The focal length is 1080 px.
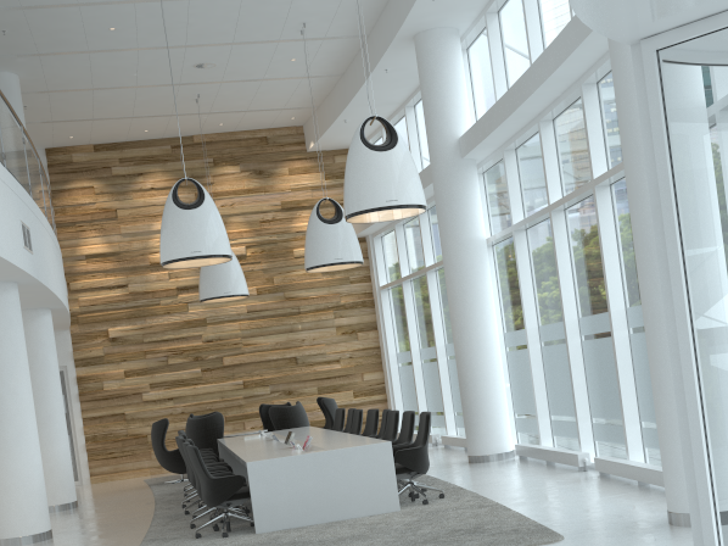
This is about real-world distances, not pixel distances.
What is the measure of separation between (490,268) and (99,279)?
358 inches

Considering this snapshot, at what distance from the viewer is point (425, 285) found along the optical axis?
20013 millimetres

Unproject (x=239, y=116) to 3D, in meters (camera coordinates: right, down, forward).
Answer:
(-2.40, -2.99, 21.38)

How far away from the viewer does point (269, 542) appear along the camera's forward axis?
9.95 metres

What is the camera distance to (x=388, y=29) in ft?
52.8

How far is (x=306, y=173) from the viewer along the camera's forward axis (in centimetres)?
2269

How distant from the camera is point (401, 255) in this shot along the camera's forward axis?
68.5 ft

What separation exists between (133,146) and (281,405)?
6.11m

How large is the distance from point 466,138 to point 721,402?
377 inches

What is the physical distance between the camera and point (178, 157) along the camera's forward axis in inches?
881

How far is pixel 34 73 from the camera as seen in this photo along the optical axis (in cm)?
1724

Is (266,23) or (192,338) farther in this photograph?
(192,338)

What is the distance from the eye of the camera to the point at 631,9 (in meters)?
5.60

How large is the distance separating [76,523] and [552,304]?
6.91m

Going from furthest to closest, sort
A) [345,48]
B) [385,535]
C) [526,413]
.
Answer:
1. [345,48]
2. [526,413]
3. [385,535]

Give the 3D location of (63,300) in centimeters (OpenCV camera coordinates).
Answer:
(-455, 43, 1665)

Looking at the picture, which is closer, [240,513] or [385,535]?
[385,535]

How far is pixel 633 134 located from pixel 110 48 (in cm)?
1030

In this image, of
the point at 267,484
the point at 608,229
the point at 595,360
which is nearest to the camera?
the point at 267,484

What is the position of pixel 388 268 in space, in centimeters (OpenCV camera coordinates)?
(51, -8, 2217)

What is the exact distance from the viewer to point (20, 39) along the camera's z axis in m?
15.7

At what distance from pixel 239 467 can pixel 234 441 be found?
5.71 ft
